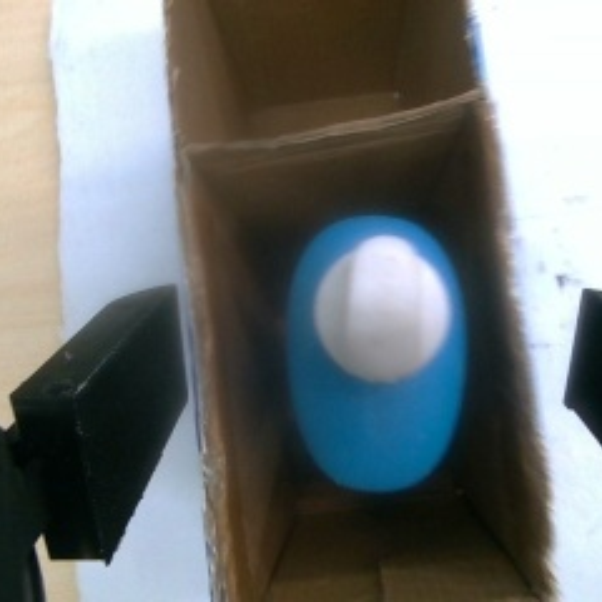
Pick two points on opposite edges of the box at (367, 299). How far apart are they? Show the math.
Real size ≈ 9.3 cm
Endpoints: (194, 314), (509, 288)
Size in pixels = √((509 − 194)² + (314 − 288)²) = 316 px
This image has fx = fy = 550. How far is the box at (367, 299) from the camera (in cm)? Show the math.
Distance from the camera = focal length × real size ÷ size in pixels = 550 × 9.3 ÷ 316 = 16.2 cm
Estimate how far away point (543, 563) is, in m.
0.150
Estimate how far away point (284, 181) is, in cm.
19.5
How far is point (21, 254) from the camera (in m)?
0.351
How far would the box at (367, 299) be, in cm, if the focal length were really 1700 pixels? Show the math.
Distance from the camera = focal length × real size ÷ size in pixels = 1700 × 9.3 ÷ 316 = 50.0 cm
